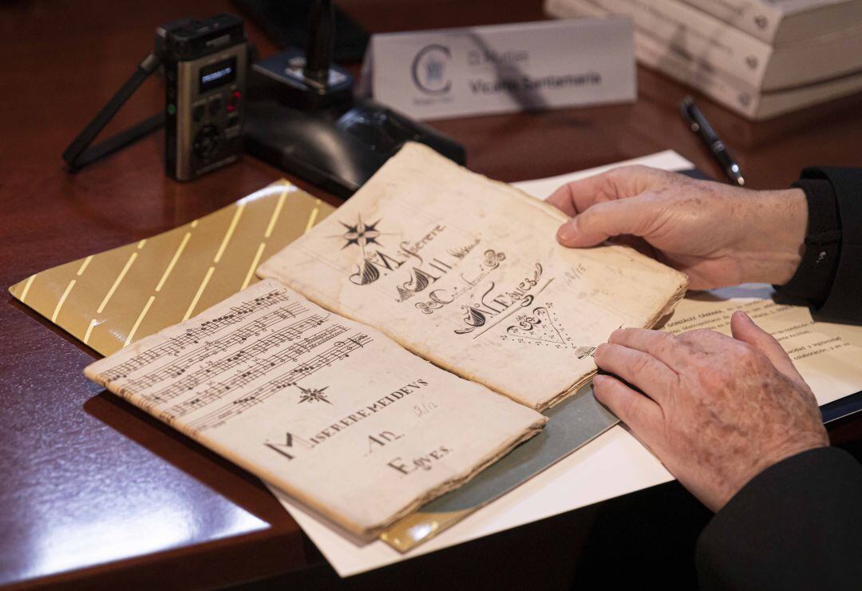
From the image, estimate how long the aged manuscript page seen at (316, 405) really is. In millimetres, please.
203 mm end to end.
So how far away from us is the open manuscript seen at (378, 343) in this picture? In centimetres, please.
I'd estimate 75.5 cm.
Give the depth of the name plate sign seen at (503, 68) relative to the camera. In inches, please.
Depth: 40.9 in.
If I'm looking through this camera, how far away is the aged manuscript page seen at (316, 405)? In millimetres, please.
Roughly 709 mm.
